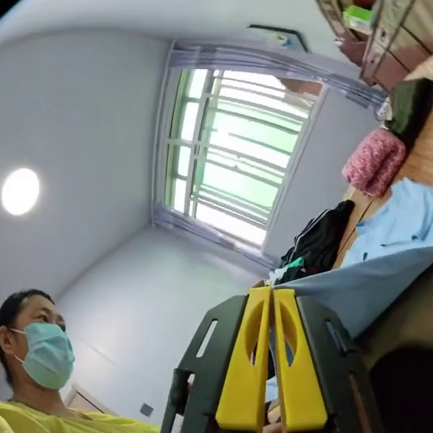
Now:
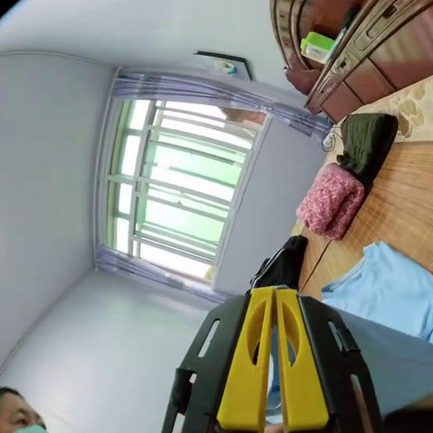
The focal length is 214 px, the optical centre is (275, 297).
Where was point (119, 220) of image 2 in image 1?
[177, 181]
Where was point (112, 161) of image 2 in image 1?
[172, 126]
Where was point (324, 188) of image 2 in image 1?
[367, 145]
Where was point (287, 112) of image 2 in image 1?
[343, 84]
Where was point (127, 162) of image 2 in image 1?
[186, 127]
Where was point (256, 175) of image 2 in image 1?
[312, 143]
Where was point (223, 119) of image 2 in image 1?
[280, 89]
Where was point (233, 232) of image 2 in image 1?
[287, 197]
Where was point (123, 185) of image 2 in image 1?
[182, 148]
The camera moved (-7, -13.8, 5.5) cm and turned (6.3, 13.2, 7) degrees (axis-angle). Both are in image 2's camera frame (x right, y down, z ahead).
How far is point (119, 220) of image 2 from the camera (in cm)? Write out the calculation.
Match in image 1: (177, 181)
Lens distortion: too large to triangulate
Estimated depth ~ 273.3 cm
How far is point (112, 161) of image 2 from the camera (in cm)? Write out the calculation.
Match in image 1: (172, 126)
Lens distortion: too large to triangulate
Estimated depth ~ 210.9 cm
